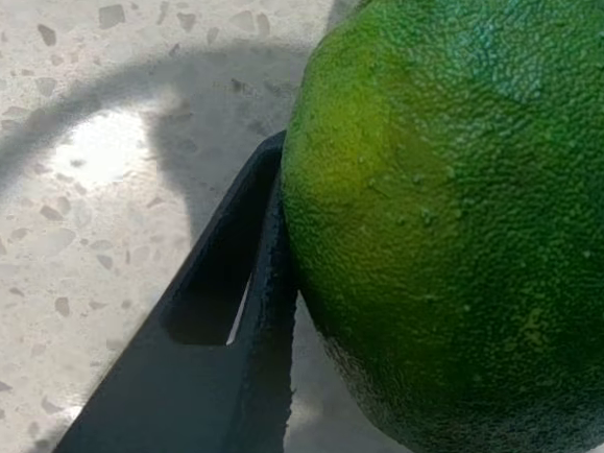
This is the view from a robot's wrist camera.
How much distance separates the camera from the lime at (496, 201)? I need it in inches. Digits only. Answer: 2.8
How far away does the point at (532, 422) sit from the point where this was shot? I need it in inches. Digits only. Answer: 3.3
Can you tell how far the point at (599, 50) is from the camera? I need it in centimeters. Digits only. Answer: 7.1
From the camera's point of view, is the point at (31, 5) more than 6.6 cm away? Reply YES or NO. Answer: YES
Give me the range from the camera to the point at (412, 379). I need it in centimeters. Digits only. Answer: 8.5
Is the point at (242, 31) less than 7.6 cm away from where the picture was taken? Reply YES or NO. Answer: NO
